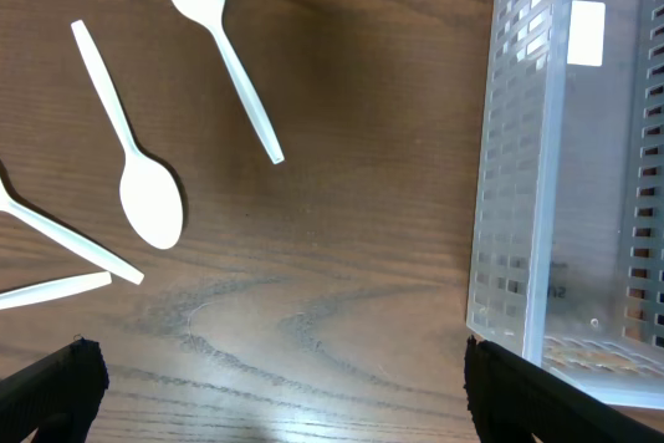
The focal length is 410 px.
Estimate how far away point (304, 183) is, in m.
0.28
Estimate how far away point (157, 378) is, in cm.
27.6
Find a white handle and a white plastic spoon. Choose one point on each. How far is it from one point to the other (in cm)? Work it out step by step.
White handle: at (66, 237), depth ≈ 27.4 cm
White plastic spoon: at (195, 13), depth ≈ 27.8 cm
Offset in the image plane ≈ 17.8 cm
Depth offset = 27.8 − 27.4 = 0.4 cm
Straight-line distance = √(offset in the image plane² + depth offset²) = √(17.8² + 0.4²) = 17.8 cm
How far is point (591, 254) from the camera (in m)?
0.28
